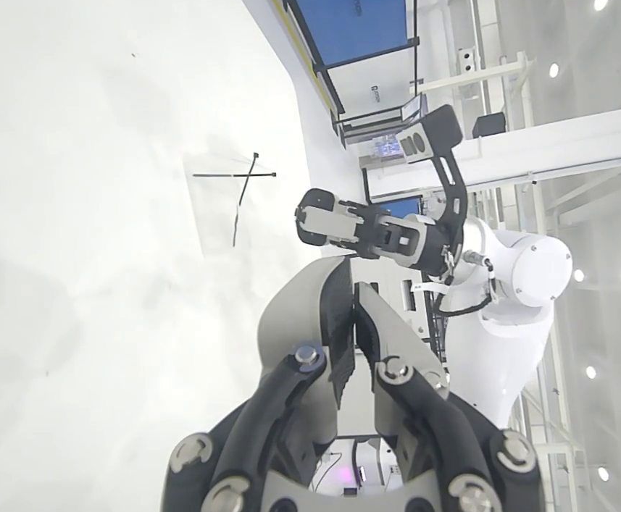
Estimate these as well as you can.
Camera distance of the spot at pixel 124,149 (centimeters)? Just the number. 25.8
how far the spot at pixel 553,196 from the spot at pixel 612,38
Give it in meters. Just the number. 1.854
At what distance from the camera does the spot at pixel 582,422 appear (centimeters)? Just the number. 381.3
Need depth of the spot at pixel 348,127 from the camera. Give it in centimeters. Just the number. 354.8
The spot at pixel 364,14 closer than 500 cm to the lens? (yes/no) Yes.
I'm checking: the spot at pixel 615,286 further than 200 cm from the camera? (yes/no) Yes.
